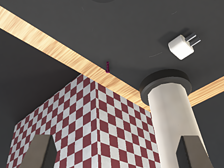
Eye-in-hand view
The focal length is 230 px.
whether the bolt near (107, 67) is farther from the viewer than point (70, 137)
no

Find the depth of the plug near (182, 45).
0.310 meters

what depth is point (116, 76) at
0.377 meters

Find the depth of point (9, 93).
1.401 meters

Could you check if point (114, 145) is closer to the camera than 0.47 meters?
no

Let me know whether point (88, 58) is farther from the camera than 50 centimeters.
no

